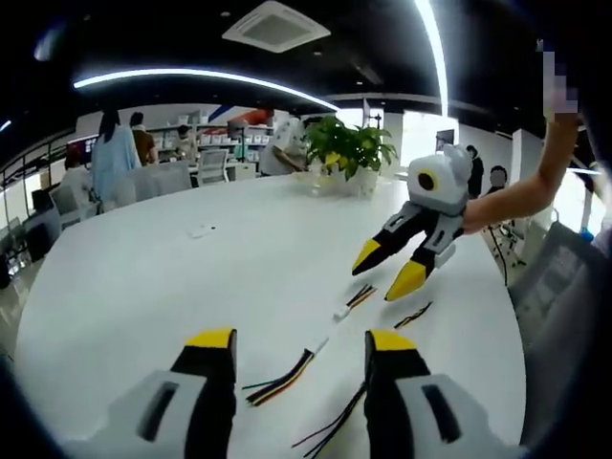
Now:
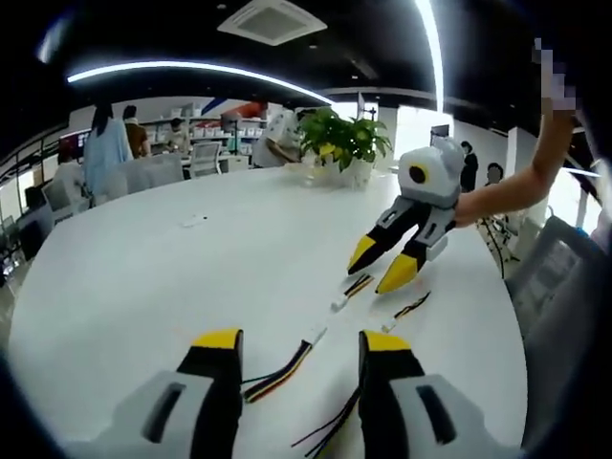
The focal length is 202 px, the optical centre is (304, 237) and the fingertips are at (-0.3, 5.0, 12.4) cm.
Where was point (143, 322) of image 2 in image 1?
[150, 328]
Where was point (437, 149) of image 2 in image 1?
[446, 156]
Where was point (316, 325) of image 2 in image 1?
[318, 335]
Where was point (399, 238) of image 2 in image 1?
[405, 243]
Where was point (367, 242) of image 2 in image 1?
[372, 245]
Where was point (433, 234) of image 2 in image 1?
[441, 242]
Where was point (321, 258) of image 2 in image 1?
[326, 268]
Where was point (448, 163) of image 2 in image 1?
[457, 170]
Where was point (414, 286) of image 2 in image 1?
[421, 294]
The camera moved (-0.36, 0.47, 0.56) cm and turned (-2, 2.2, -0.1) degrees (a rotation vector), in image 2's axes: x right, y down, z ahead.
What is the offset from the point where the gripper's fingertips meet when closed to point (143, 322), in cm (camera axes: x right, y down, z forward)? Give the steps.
Same point in image 1: (150, 328)
Lens distortion: too large to triangulate
Depth: about 13.9 cm
Right of the camera: about -16.1 cm
Down from the camera: about 8.5 cm
From the fingertips = (right, down, depth) - fingertips = (-16.1, 8.5, 13.9) - (-0.3, 5.0, 12.4) = (-15.8, 3.5, 1.5) cm
Between the fingers? no
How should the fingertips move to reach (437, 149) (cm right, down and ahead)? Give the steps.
Same point in image 1: (446, 156)
Lens distortion: too large to triangulate
Depth: about 17.6 cm
Right of the camera: about 15.1 cm
Down from the camera: about -10.0 cm
From the fingertips = (right, down, depth) - fingertips = (15.1, -10.0, 17.6) - (-0.3, 5.0, 12.4) = (15.4, -15.0, 5.2) cm
Between the fingers? no
